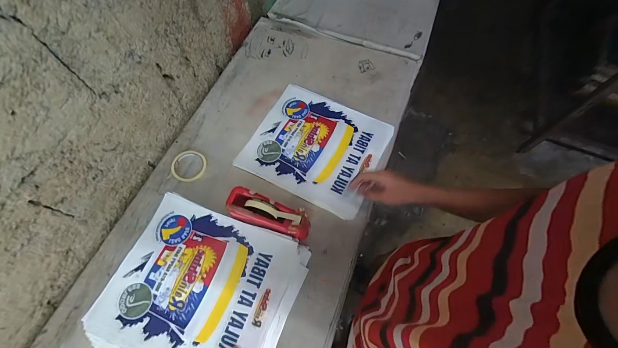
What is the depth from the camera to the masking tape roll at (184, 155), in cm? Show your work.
Edge pixels: (170, 166), (206, 166)
Real span parallel to the image plane: about 10.3 cm
Apparent span = 206 - 170 = 36 px
Focal length: about 270 px
Depth = focal length * real span / apparent span = 270 * 10.3 / 36 = 77.2 cm
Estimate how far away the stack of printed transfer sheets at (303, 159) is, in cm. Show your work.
Edge pixels: (246, 143), (363, 199)
Real span parallel to the image plane: about 38.3 cm
Apparent span = sqrt((363 - 246)^2 + (199 - 143)^2) = 130 px
Depth = focal length * real span / apparent span = 270 * 38.3 / 130 = 79.5 cm
